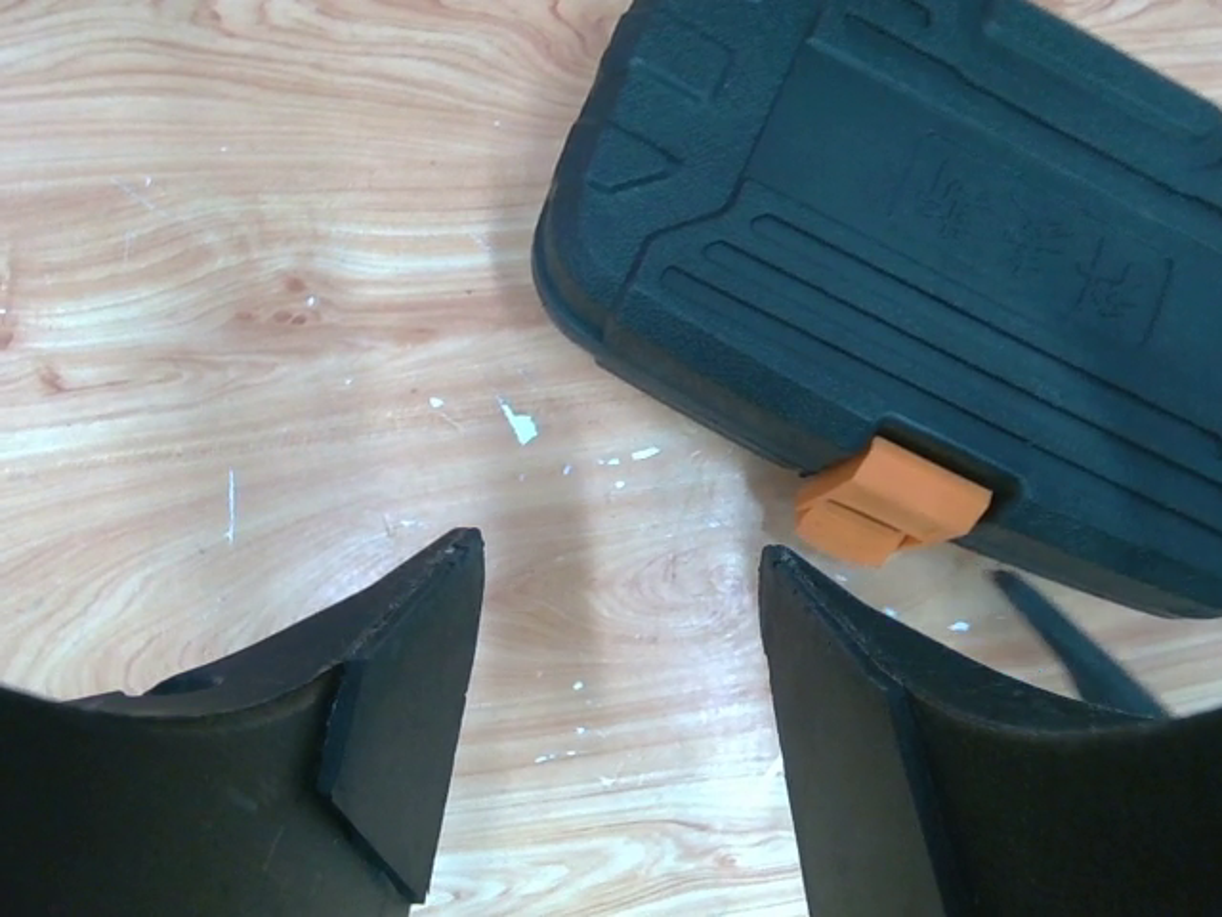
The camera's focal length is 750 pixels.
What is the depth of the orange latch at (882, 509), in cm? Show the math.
Actual span ~ 4.0 cm
Edge pixels: (815, 477), (948, 540)
Span in the image = sqrt((948 - 815)**2 + (540 - 477)**2) = 147 px
Depth = focal length * actual span / span in the image = 750 * 4.0 / 147 = 20.4 cm
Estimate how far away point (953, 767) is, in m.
0.060
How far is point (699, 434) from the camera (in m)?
0.252
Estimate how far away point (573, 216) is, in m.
0.185
